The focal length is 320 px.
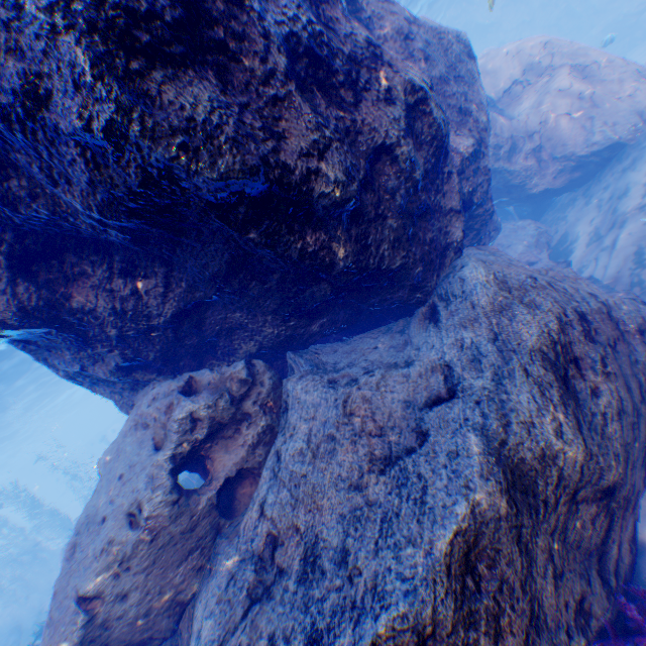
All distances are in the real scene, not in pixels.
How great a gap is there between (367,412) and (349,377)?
2.68 ft

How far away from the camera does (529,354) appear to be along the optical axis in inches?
139

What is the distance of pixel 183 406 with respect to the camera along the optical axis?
13.8 ft

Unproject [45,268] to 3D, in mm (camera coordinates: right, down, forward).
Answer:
(-2979, -581, 3473)

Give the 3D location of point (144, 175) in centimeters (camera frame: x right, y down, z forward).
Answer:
(-129, -107, 233)

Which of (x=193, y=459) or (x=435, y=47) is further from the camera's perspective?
(x=435, y=47)

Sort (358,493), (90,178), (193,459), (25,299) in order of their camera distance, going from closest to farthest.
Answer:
1. (90,178)
2. (358,493)
3. (25,299)
4. (193,459)

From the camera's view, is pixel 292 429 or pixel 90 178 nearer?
pixel 90 178

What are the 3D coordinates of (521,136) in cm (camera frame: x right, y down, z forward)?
(596, -559, 970)

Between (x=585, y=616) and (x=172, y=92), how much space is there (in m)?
5.41

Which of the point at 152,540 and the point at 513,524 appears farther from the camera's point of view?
the point at 152,540

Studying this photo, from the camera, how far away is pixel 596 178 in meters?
9.51

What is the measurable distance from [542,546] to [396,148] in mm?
4043

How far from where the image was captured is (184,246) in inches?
133

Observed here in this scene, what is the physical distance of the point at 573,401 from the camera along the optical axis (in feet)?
10.8

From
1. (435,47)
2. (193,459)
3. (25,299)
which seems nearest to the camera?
(25,299)

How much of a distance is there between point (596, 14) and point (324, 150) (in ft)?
129

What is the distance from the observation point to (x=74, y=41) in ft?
6.15

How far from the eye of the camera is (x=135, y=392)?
5652 mm

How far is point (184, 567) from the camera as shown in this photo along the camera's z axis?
3975mm

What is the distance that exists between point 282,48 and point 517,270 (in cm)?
444

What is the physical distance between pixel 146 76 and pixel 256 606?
171 inches

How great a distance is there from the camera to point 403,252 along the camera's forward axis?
13.7 ft
